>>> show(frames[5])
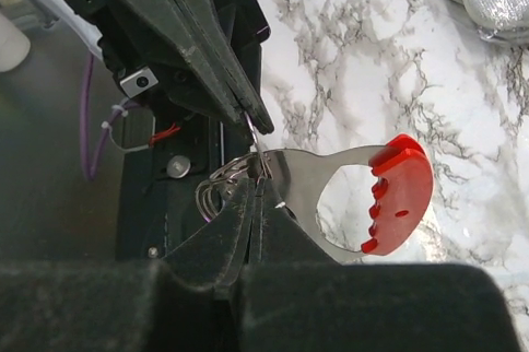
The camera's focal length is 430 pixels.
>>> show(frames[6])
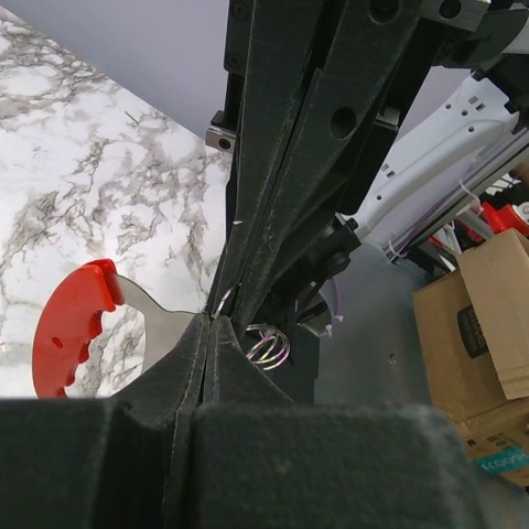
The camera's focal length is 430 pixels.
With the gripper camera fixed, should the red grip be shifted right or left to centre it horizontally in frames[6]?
Right
